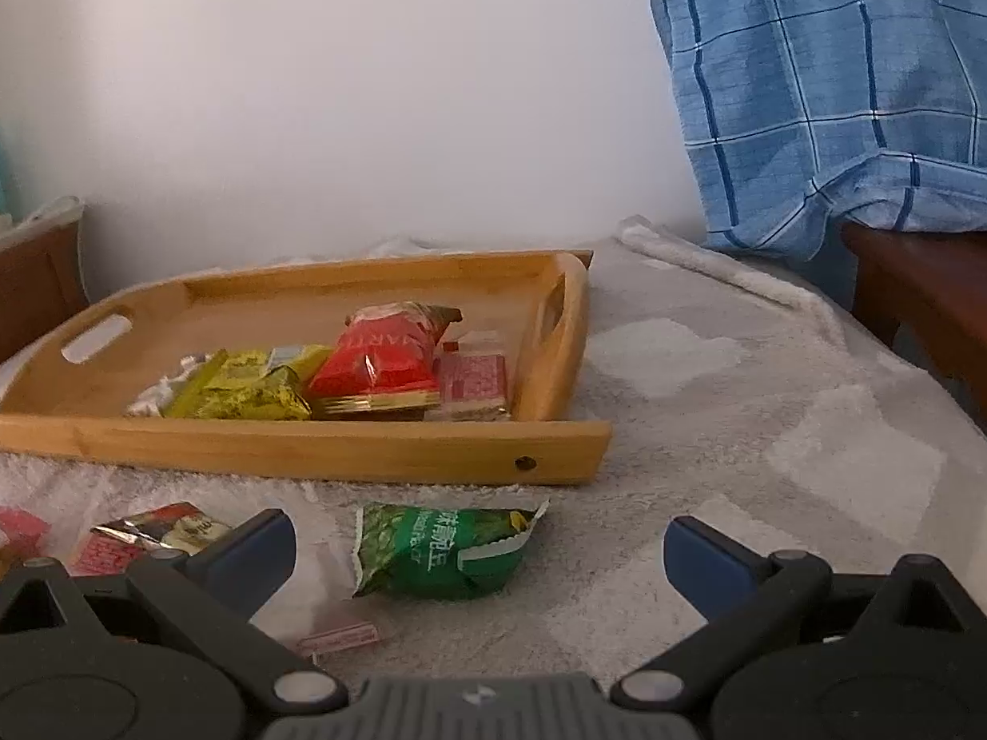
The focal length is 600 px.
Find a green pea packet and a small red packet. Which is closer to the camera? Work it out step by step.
Green pea packet: at (444, 550), depth ≈ 17.6 cm
Small red packet: at (475, 381), depth ≈ 27.5 cm
Depths: 17.6 < 27.5
Closer: green pea packet
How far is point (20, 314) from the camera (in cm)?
58.4
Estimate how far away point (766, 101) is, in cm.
50.0
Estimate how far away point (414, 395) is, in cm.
25.4
